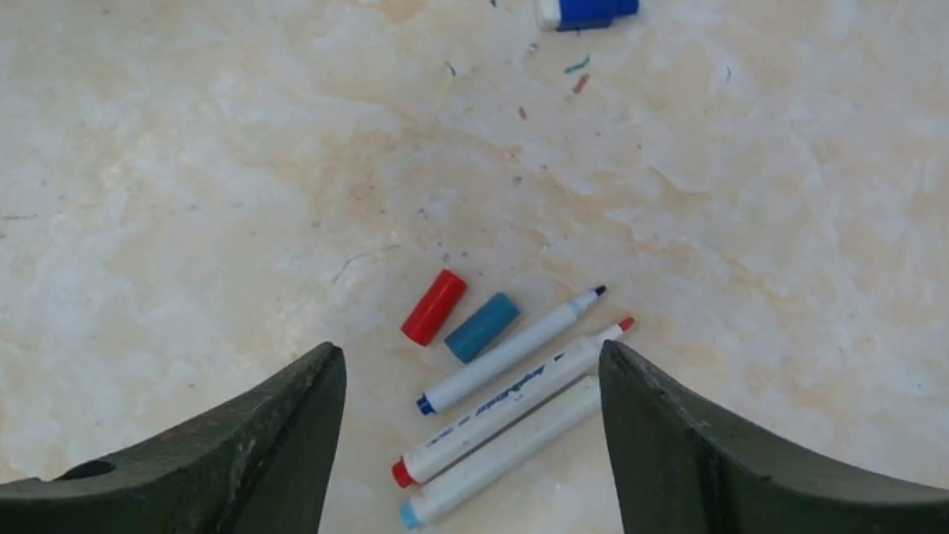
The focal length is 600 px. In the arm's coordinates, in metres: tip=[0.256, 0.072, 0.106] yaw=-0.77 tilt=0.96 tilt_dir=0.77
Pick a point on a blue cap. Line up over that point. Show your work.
Blue cap: at (486, 323)
Where the gripper would land: (465, 345)
Offset right in the image ≈ 0.008 m
Offset up in the image ≈ 0.009 m
Image right, in the arm's axes = (cos(yaw), sin(yaw)) = (cos(-0.77), sin(-0.77)) = (0.718, -0.696)
Image up, in the arm's axes = (-sin(yaw), cos(yaw)) = (0.696, 0.718)
Move = offset right · image right + offset up · image up = 0.008 · (0.718, -0.696) + 0.009 · (0.696, 0.718) = (0.012, 0.001) m
New position = tip + move = (0.256, 0.072) + (0.012, 0.001) = (0.268, 0.073) m
Distance to move = √(0.012² + 0.001²) = 0.012 m
Lined up before moving (within 0.02 m)? 0.012 < 0.02, so yes
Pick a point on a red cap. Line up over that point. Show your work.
Red cap: at (425, 322)
Where the gripper would land: (465, 345)
Offset right in the image ≈ -0.016 m
Offset up in the image ≈ 0.009 m
Image right, in the arm's axes = (cos(yaw), sin(yaw)) = (cos(-0.77), sin(-0.77)) = (0.718, -0.696)
Image up, in the arm's axes = (-sin(yaw), cos(yaw)) = (0.696, 0.718)
Move = offset right · image right + offset up · image up = -0.016 · (0.718, -0.696) + 0.009 · (0.696, 0.718) = (-0.005, 0.018) m
New position = tip + move = (0.256, 0.072) + (-0.005, 0.018) = (0.251, 0.090) m
Distance to move = √((-0.005)² + 0.018²) = 0.019 m
Lined up before moving (within 0.02 m)? 0.019 < 0.02, so yes
